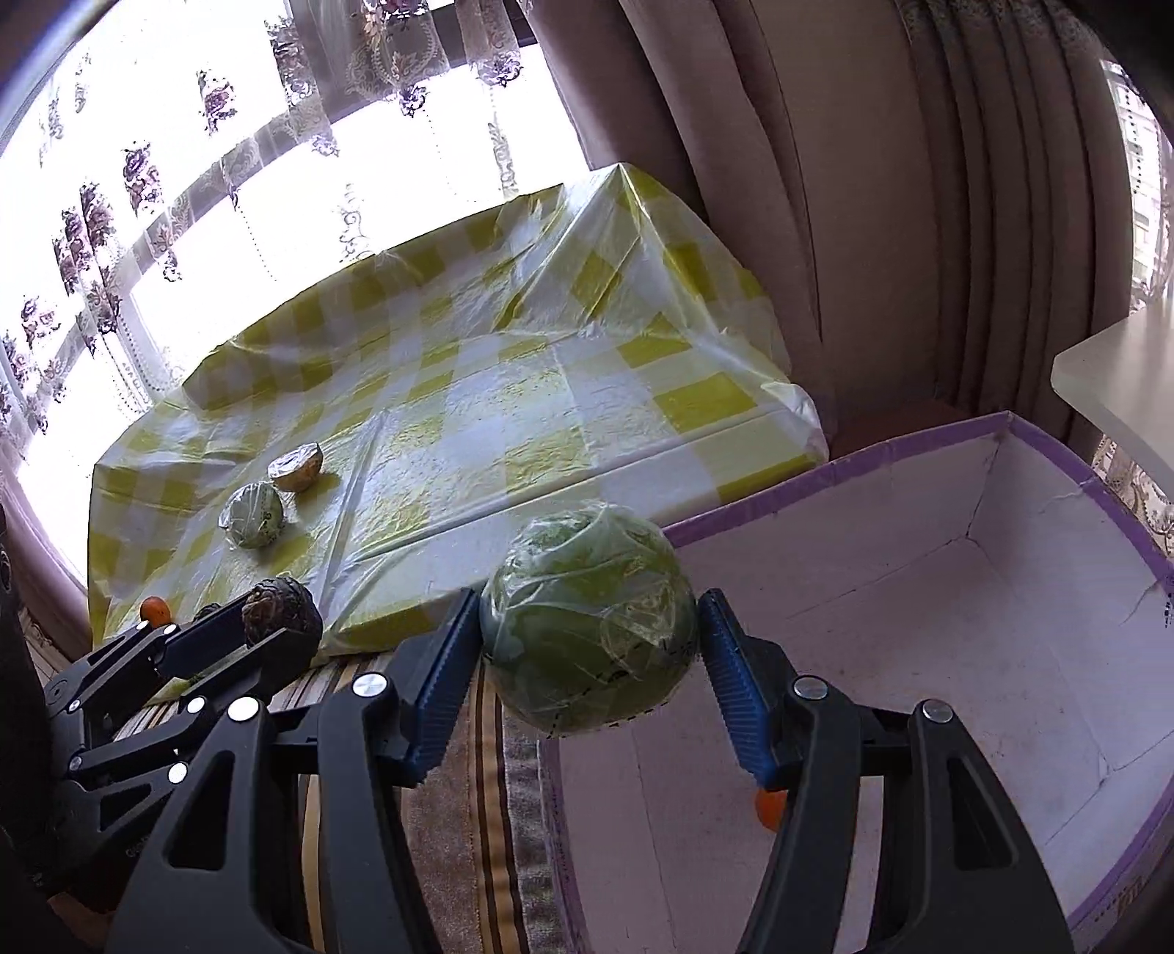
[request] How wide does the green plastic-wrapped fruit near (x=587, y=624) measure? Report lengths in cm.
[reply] Probably around 5.4 cm.
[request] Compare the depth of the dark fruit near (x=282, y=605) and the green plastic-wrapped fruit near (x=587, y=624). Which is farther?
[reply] It would be the dark fruit.
